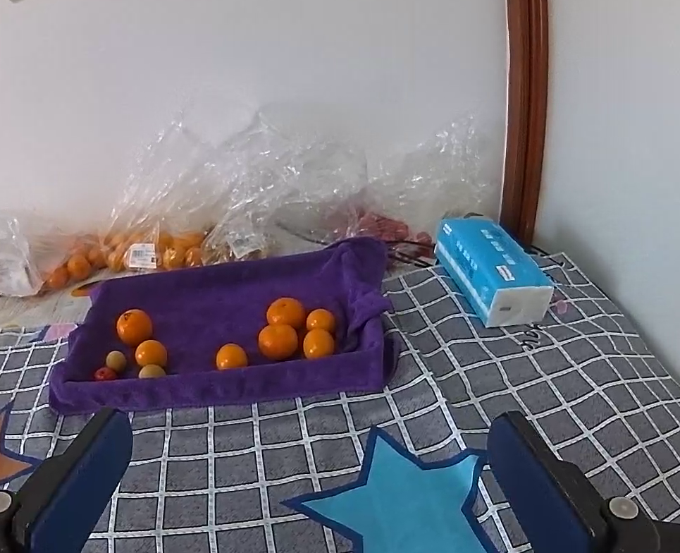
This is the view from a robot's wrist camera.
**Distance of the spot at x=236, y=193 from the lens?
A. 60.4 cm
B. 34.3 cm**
A

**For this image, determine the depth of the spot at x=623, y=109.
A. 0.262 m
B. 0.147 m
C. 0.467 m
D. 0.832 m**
C

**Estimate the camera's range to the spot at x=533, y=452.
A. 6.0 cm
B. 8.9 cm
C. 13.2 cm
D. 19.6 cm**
B

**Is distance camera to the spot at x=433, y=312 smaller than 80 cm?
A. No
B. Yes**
B

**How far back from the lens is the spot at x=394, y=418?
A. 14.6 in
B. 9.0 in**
A

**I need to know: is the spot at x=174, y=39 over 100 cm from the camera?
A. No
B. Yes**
A

